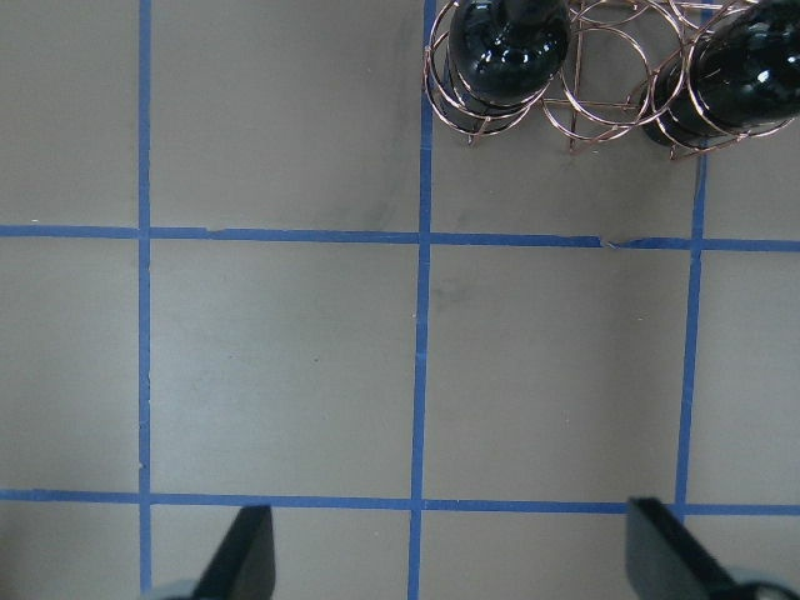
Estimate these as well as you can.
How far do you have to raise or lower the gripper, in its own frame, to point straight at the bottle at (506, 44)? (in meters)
up 0.183m

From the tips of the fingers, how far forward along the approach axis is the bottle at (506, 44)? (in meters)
0.172m

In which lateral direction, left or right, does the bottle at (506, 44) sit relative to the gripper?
right

